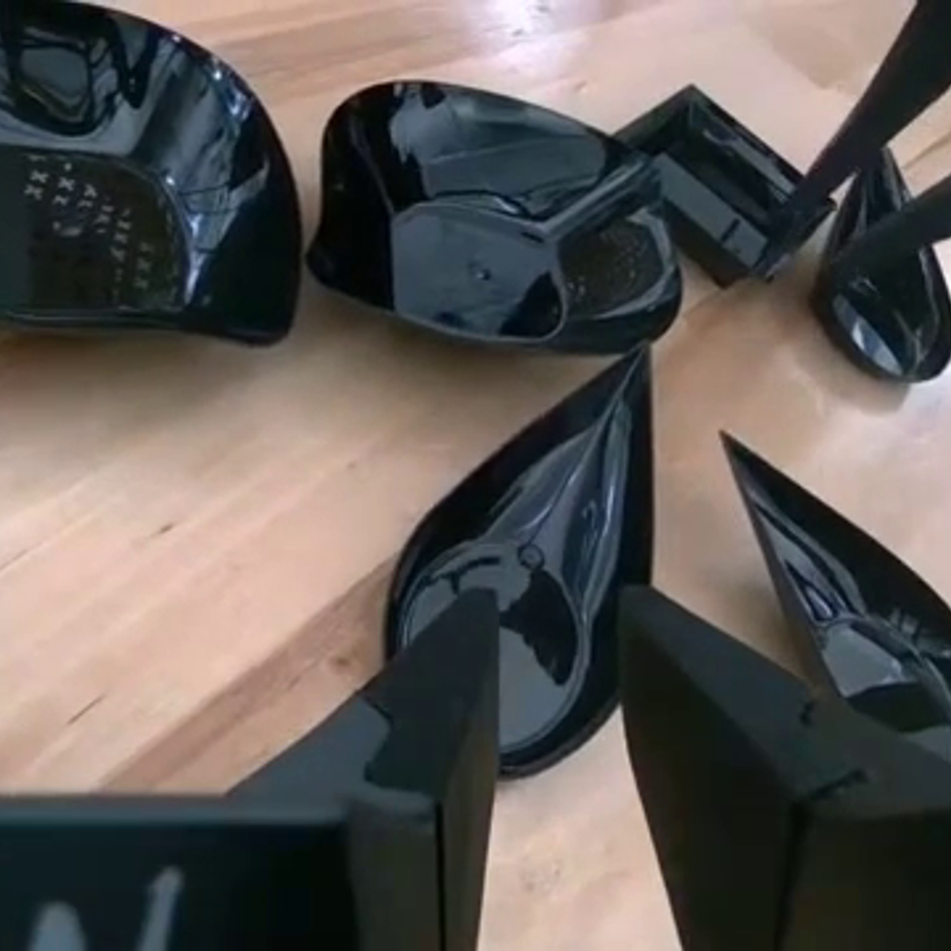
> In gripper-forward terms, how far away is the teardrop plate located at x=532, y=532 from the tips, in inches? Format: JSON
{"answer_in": 2.3}
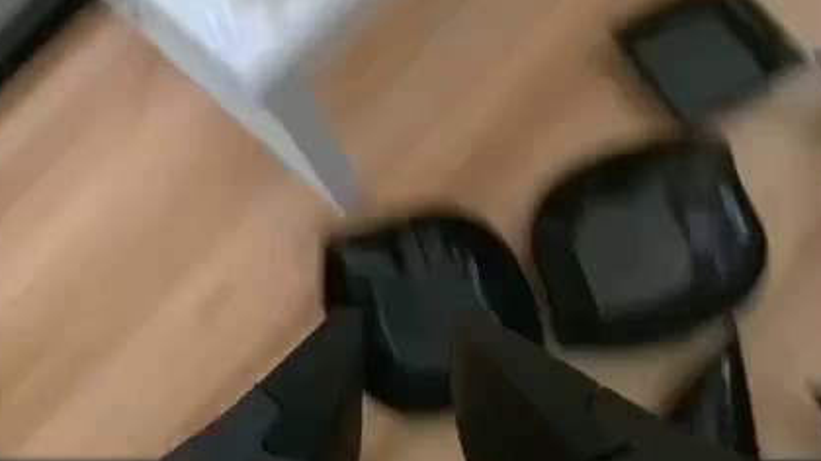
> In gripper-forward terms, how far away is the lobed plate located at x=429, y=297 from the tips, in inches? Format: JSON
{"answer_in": 5.7}
